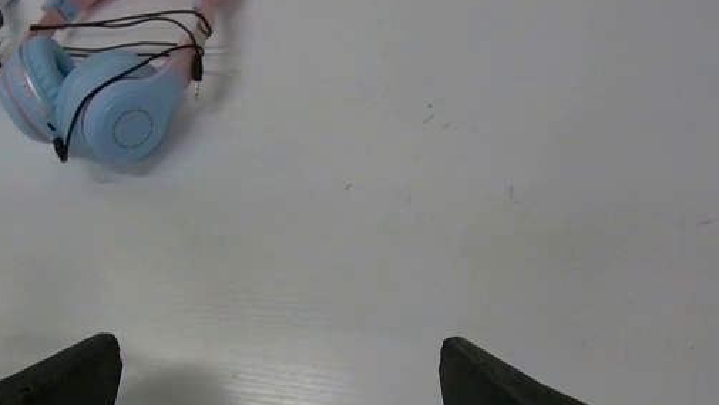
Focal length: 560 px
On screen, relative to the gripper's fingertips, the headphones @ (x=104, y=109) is higher.
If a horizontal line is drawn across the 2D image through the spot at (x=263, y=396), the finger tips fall above it.
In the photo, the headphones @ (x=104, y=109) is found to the left of the gripper.
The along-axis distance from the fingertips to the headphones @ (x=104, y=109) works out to 271 mm.
